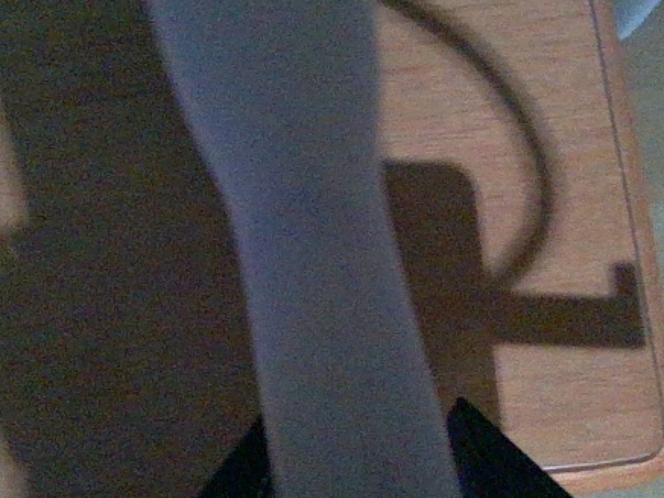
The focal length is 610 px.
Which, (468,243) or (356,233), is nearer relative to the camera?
(356,233)

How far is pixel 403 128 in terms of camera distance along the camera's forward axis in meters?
0.144

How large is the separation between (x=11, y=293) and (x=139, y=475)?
54mm

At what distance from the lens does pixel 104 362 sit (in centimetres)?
14.1

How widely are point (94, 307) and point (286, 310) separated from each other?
7.4 cm

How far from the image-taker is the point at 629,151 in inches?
5.51

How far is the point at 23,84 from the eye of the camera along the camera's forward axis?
153 millimetres

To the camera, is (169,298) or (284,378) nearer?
(284,378)

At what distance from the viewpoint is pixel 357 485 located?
76 millimetres

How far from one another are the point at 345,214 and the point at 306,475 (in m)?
0.040

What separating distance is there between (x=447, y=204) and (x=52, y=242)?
95 mm

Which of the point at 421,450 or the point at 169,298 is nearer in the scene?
the point at 421,450

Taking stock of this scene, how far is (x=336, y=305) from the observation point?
8.7cm

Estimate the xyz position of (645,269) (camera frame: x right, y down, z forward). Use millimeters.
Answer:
(70, 5, 136)

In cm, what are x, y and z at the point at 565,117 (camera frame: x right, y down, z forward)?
(5.4, -3.0, 14.2)

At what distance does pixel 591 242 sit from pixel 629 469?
0.168ft

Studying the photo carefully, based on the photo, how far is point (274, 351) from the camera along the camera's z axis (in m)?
0.087

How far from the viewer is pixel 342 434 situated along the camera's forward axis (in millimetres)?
79

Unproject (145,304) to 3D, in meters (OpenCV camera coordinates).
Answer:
(-0.044, 0.013, 0.142)

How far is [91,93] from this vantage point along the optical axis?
0.151m

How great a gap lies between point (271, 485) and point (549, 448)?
8.0 cm
